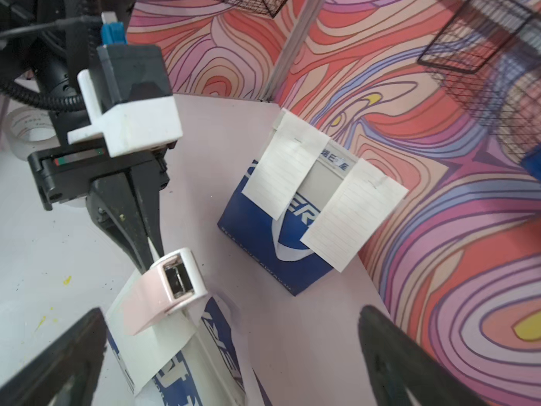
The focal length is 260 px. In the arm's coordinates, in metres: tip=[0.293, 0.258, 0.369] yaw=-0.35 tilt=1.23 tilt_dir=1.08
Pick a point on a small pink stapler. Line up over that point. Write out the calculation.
Small pink stapler: at (168, 287)
Going straight down, the gripper lands at: (131, 397)
Error right in the image ≈ -0.020 m (measured in the arm's xy plane; from this camera angle, the point appears right of the landing spot)
Error up in the image ≈ 0.023 m
Image right, in the arm's axes = (cos(yaw), sin(yaw)) = (cos(-0.35), sin(-0.35)) = (0.939, -0.343)
Image up, in the arm's axes = (-sin(yaw), cos(yaw)) = (0.343, 0.939)
Move = error right × image right + error up × image up = -0.020 × (0.939, -0.343) + 0.023 × (0.343, 0.939) = (-0.011, 0.028) m
New position = tip + move = (0.293, 0.258) + (-0.011, 0.028) = (0.282, 0.286) m
Distance to move = √((-0.011)² + 0.028²) = 0.030 m
Already lined up (within 0.02 m)? 0.030 ≥ 0.02, so no
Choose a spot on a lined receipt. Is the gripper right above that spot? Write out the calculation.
Lined receipt: at (298, 143)
Going straight down, the gripper lands at: (131, 397)
Error right in the image ≈ 0.140 m
Error up in the image ≈ 0.263 m
Image right, in the arm's axes = (cos(yaw), sin(yaw)) = (cos(-0.35), sin(-0.35)) = (0.939, -0.343)
Image up, in the arm's axes = (-sin(yaw), cos(yaw)) = (0.343, 0.939)
Move = error right × image right + error up × image up = 0.140 × (0.939, -0.343) + 0.263 × (0.343, 0.939) = (0.222, 0.199) m
New position = tip + move = (0.293, 0.258) + (0.222, 0.199) = (0.515, 0.457) m
Distance to move = √(0.222² + 0.199²) = 0.298 m
Lined up (within 0.02 m)? 0.298 ≥ 0.02, so no
